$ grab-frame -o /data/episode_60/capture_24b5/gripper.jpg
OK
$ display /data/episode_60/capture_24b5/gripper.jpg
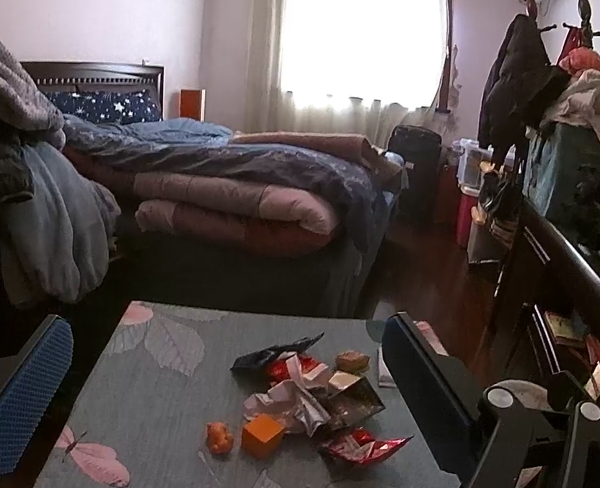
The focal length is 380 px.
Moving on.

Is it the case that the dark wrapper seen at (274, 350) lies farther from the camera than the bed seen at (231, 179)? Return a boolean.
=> false
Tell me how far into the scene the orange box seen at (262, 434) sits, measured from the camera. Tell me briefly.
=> Somewhere near 0.4 m.
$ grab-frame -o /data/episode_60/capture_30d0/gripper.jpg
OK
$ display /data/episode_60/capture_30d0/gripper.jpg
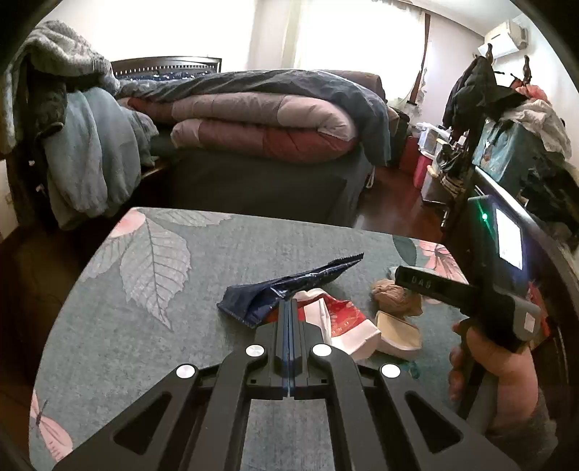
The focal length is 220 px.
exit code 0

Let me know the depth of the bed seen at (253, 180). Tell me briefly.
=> Around 0.6 m.
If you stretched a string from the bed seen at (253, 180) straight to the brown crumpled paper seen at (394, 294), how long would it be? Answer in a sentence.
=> That's roughly 0.5 m.
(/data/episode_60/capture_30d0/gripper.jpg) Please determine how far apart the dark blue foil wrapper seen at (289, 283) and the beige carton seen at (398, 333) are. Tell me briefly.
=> About 0.1 m.
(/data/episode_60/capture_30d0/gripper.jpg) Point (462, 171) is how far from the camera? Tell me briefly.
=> 1.2 m, roughly.
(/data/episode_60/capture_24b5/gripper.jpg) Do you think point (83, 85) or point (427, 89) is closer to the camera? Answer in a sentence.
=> Point (83, 85) sits closer.
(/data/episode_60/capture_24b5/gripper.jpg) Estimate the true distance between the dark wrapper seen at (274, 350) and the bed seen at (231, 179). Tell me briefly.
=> Around 0.5 m, point to point.
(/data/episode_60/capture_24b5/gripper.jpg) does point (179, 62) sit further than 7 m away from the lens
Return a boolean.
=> false
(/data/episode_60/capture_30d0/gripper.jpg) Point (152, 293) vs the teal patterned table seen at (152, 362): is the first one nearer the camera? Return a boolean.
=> false
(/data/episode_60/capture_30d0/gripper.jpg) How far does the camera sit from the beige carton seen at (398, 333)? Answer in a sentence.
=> The camera is 0.2 m from the beige carton seen at (398, 333).
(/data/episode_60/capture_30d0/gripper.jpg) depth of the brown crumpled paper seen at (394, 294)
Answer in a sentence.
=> It's roughly 0.2 m from the lens.
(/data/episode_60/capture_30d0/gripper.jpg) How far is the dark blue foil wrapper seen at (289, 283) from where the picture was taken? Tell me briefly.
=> About 0.2 m from the camera.
